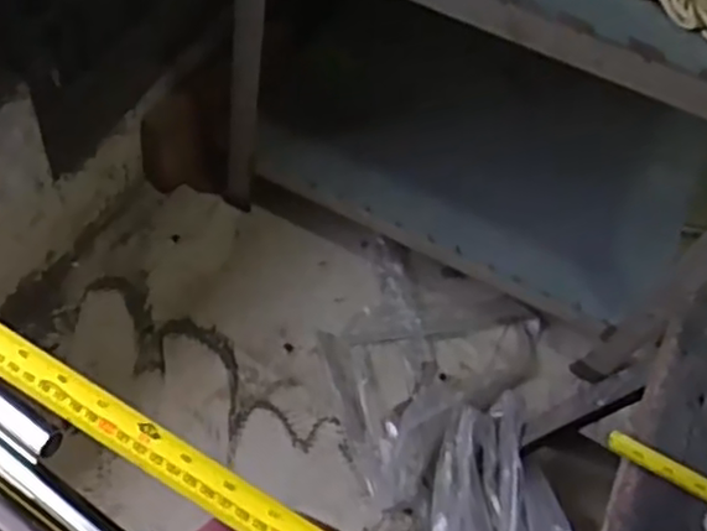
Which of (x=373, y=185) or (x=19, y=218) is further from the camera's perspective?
(x=373, y=185)

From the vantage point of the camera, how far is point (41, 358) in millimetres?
399

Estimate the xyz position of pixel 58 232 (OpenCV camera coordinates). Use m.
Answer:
(-0.414, -0.046, 1.078)

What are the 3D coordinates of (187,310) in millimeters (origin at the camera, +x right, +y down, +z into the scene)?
(-240, 64, 1136)

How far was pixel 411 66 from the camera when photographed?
4.109ft

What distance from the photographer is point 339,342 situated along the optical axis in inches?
45.54

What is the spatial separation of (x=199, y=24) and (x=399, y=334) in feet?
1.785

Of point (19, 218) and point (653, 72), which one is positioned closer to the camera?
point (653, 72)

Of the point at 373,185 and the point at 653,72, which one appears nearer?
the point at 653,72

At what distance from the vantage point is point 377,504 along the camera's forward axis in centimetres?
103.6

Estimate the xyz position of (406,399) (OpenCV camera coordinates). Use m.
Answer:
(0.068, 0.179, 1.103)

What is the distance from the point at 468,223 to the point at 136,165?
52.2 cm

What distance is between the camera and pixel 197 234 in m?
1.212

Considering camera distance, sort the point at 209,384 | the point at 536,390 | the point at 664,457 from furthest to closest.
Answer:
1. the point at 536,390
2. the point at 209,384
3. the point at 664,457

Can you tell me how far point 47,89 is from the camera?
3.461ft

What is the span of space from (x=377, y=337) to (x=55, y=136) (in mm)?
547

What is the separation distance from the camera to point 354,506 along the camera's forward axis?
3.420 ft

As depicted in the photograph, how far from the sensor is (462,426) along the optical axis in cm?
104.3

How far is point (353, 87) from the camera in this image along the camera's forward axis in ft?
4.164

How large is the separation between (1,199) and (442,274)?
64.3 centimetres

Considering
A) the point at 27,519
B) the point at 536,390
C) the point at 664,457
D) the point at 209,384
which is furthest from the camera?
the point at 536,390

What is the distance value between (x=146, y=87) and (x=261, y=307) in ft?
1.210

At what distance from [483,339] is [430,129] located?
0.345 metres
